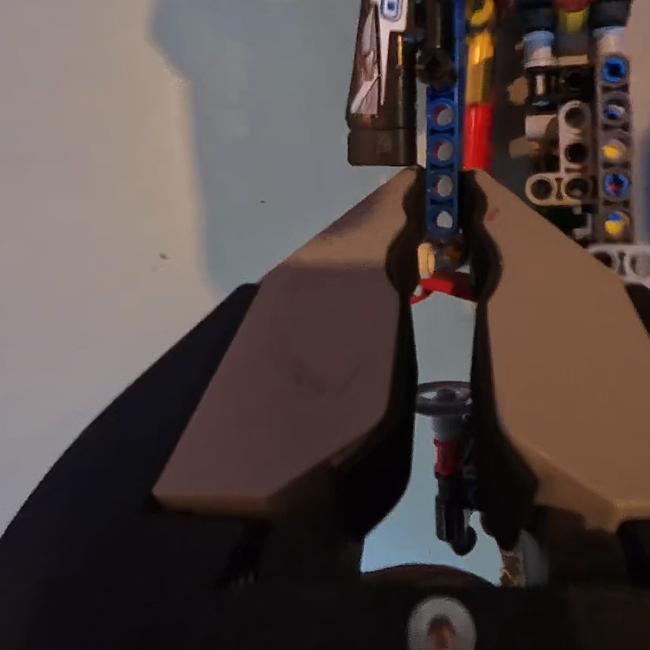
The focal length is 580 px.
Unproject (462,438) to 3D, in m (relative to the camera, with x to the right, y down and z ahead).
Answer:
(0.034, 0.025, 0.138)

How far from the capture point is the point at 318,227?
0.207m

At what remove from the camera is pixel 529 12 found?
0.116 meters

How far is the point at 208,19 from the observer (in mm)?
195

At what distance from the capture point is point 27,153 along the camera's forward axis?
0.662 feet

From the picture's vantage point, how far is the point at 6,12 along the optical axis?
0.195 m

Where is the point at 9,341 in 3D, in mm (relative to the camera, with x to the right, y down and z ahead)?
(-93, 2, 211)

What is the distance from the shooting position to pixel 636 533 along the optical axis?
6.1cm

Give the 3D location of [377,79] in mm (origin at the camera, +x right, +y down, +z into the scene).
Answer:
(12, -52, 117)

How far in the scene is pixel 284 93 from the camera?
0.653ft

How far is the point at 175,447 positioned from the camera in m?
0.078

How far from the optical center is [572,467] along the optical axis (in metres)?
0.066
